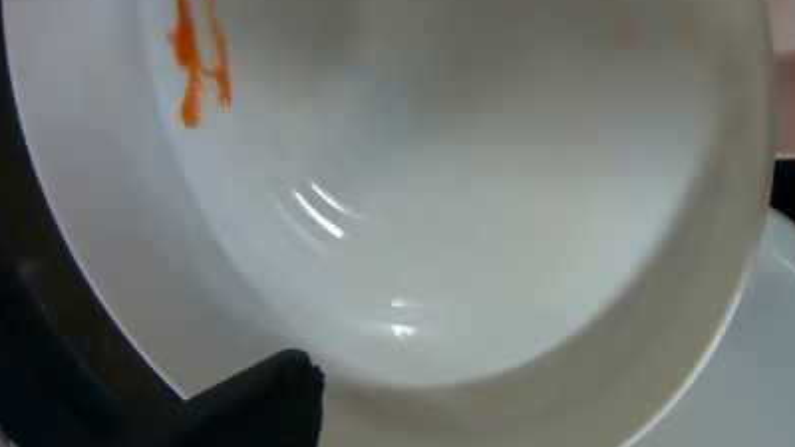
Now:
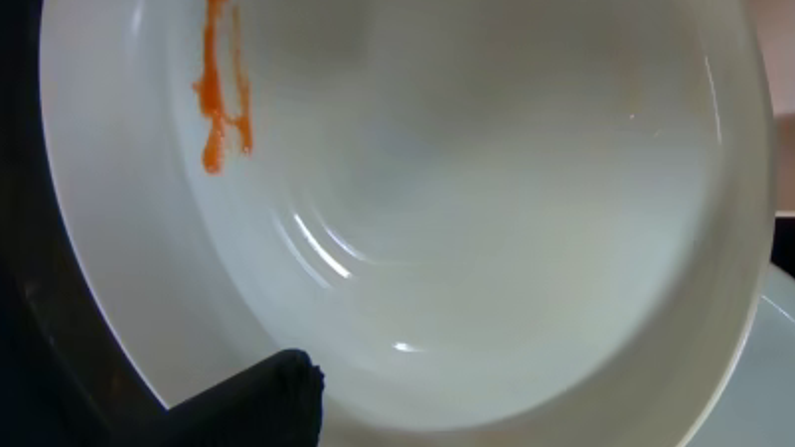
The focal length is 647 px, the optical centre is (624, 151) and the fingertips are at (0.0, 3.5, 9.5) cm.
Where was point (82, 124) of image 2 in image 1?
[53, 76]
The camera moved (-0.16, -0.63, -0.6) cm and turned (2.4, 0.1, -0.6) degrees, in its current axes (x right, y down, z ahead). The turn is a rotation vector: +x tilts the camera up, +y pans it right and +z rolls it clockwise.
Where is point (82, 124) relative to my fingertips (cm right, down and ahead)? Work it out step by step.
In image 1: (53, 76)
Lens distortion: small
Without the rotation = (53, 76) rotated by (-2.4, -0.1, 0.6) degrees = (54, 97)
Parallax in x = 54 - 82 = -28 px
Pixels from centre = 54 - 624 = -570 px
Depth = (focal length × move right - pixels from centre × move ahead) / parallax = (647 × (-0.16) - (-570) × (-0.6)) / (-28) = (-103.52 - 342) / (-28) = -445.52 / (-28) = 15.9 cm
Right of the camera ≈ -13.5 cm
Down from the camera ≈ -0.7 cm
Offset = (right, down, depth) - fingertips = (-13.5, -0.7, 15.9) - (0.0, 3.5, 9.5) = (-13.5, -4.2, 6.4) cm
Would the fingertips close on that exact spot? no
